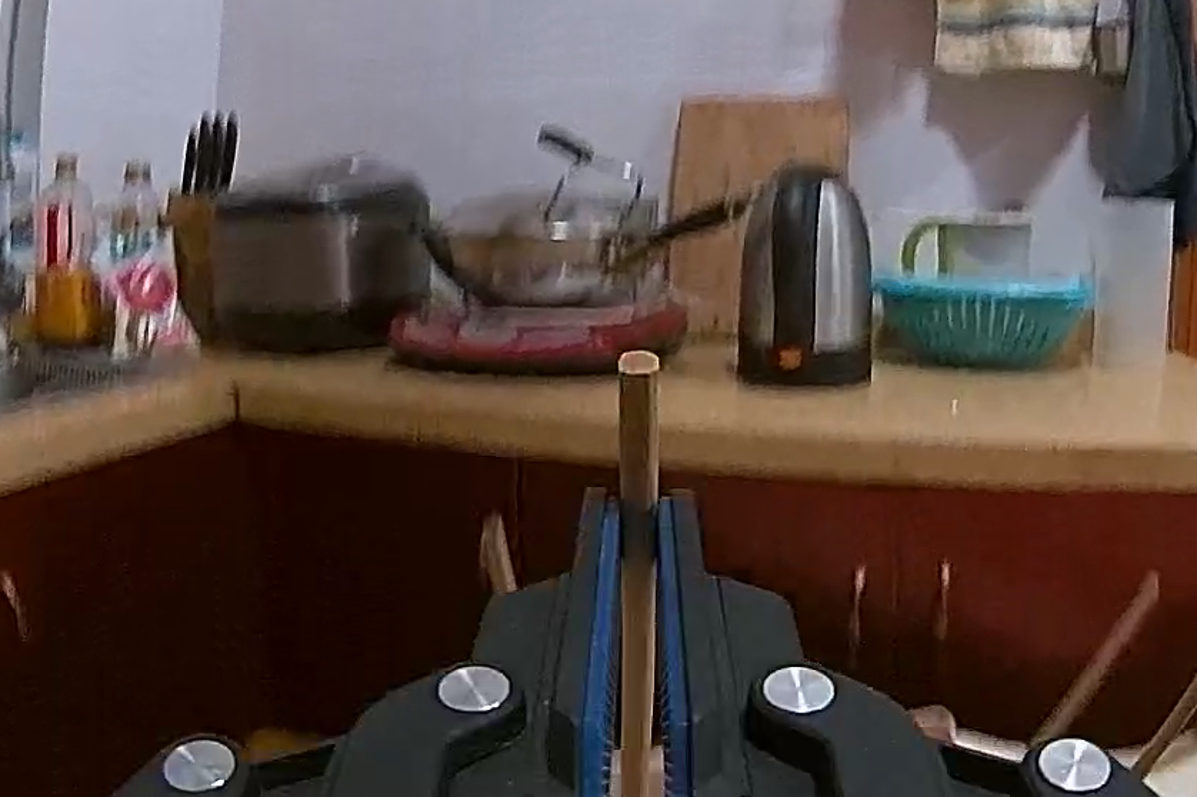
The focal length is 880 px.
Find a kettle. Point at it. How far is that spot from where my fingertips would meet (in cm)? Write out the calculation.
Where the fingertips would meet: at (639, 532), depth ~ 13.1 cm
Kettle: at (809, 284), depth ~ 86.8 cm
Ahead = object depth - fingertip depth = 86.8 - 13.1 = 73.7 cm
Right of the fingertips ~ 16.7 cm
Down from the fingertips ~ -5.2 cm
Distance = sqrt(ahead**2 + right**2 + down**2) = sqrt(73.7**2 + 16.7**2 + (-5.2)**2) = 75.7 cm
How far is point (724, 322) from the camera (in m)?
1.25
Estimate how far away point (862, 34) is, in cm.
122.7
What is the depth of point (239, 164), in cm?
156.7
